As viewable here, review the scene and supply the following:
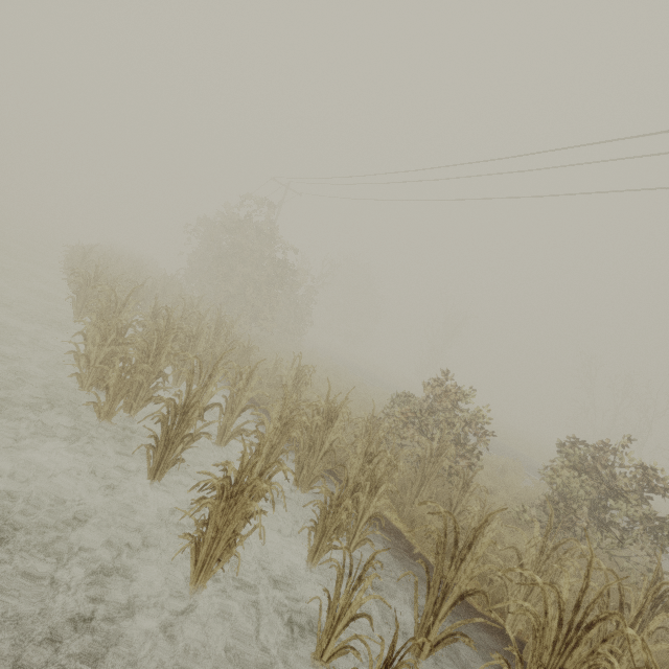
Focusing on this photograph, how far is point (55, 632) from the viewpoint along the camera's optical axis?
2562mm

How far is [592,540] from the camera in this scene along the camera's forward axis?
7.23 m

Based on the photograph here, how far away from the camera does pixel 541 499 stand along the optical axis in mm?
8016

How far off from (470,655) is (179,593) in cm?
345

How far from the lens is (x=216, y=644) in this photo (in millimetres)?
2965

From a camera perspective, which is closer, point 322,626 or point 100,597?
point 100,597

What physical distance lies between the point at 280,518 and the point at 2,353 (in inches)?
246

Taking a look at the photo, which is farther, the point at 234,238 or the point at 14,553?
the point at 234,238

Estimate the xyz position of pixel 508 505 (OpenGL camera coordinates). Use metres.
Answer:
(4.81, -4.72, -9.24)

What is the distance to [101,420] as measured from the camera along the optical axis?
17.3ft

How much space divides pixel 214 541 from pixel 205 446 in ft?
10.5

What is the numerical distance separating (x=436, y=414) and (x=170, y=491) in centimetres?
607

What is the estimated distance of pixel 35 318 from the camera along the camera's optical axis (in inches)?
358

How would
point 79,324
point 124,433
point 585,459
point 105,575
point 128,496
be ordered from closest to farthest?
point 105,575 → point 128,496 → point 124,433 → point 585,459 → point 79,324

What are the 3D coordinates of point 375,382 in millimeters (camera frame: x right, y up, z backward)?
(3128, -3604, -25344)

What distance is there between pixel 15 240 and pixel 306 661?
27913mm

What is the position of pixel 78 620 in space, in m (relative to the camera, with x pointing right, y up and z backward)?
(-2.07, -2.31, -2.71)

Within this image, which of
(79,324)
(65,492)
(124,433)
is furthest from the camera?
(79,324)

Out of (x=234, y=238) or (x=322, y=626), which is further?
(x=234, y=238)

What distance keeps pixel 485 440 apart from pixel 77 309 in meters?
11.9

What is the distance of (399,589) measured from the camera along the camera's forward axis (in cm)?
456
